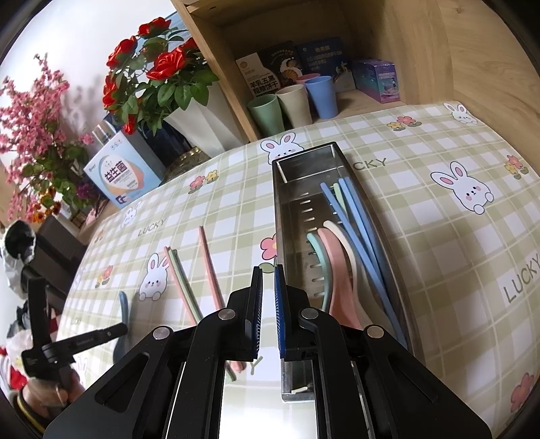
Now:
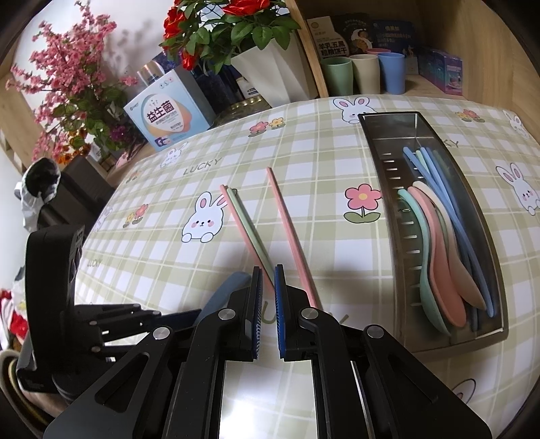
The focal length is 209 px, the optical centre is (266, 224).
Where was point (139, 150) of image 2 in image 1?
[104, 207]
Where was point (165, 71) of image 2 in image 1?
[116, 130]
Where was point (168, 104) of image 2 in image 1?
[121, 164]
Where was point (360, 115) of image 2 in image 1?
[275, 162]
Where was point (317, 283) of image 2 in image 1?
hidden
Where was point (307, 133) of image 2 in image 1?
[235, 184]
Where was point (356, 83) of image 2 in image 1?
[286, 117]
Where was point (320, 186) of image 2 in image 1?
[240, 240]
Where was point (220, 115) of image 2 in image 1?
[169, 168]
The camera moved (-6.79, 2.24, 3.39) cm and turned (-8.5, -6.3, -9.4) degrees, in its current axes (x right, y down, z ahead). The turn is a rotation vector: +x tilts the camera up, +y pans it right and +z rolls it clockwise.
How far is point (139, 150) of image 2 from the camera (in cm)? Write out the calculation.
In image 1: (104, 207)
Lens distortion: too large to triangulate
Depth: about 88.0 cm
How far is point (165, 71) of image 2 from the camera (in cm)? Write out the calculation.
In image 1: (116, 130)
Lens distortion: too large to triangulate
Depth: about 51.2 cm
